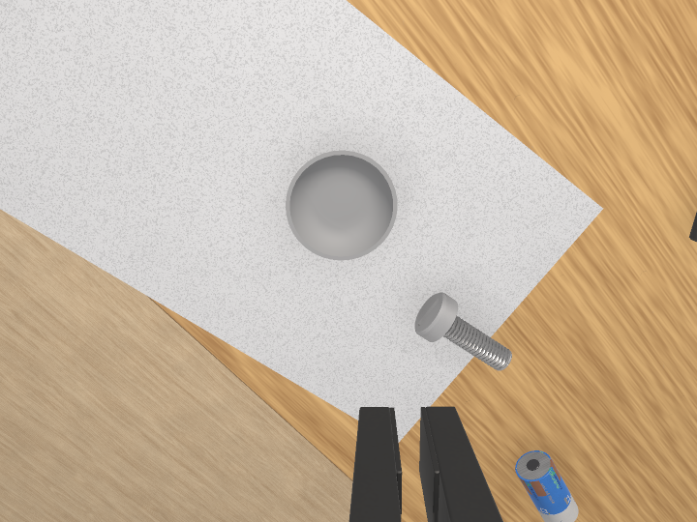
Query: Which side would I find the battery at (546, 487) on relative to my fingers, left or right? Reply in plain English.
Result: The battery at (546, 487) lies to the gripper's right.
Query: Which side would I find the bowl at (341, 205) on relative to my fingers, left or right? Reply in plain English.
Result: The bowl at (341, 205) lies to the gripper's left.
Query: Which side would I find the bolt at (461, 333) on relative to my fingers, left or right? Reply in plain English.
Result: The bolt at (461, 333) lies to the gripper's right.
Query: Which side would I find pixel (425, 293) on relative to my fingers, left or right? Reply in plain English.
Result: Pixel (425, 293) lies to the gripper's right.
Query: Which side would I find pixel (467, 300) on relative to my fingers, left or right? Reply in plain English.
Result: Pixel (467, 300) lies to the gripper's right.
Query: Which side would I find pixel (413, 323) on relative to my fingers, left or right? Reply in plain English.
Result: Pixel (413, 323) lies to the gripper's right.
